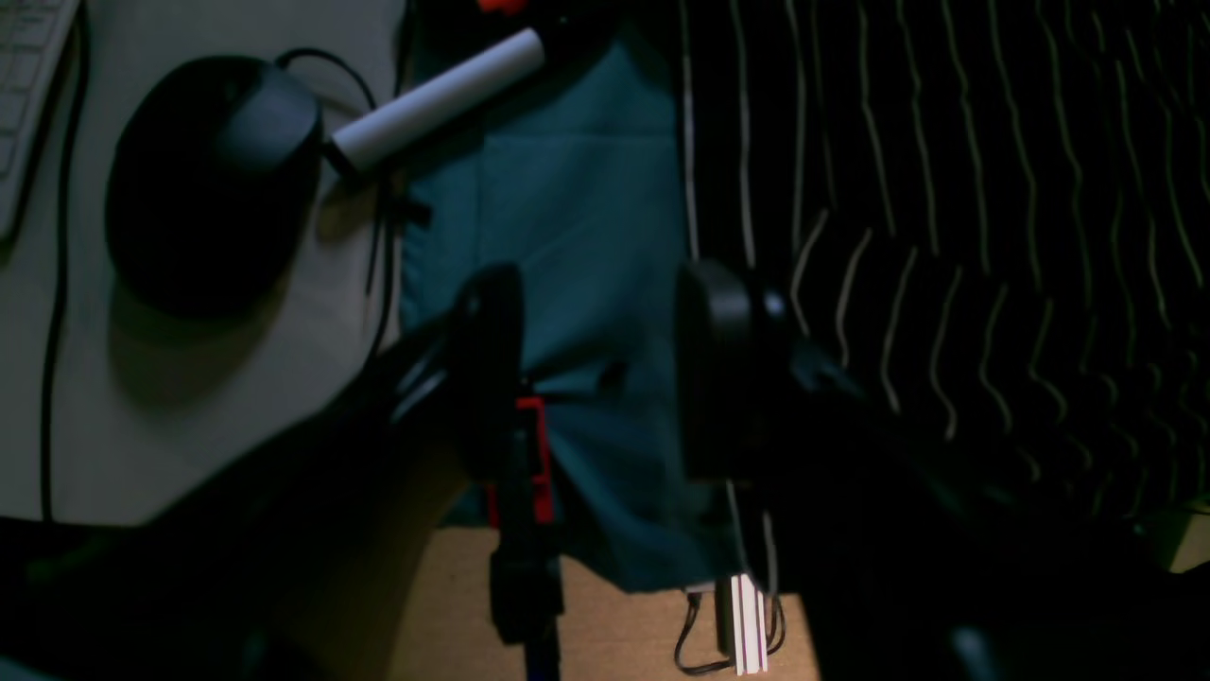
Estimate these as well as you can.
Horizontal move in the image needed to bring the white tube to the black computer mouse: left.
If the robot picked up the red clamp, it would carry it to the black computer mouse by moving it to the left in the frame.
In image terms, the vertical direction the red clamp must move to reach the black computer mouse is up.
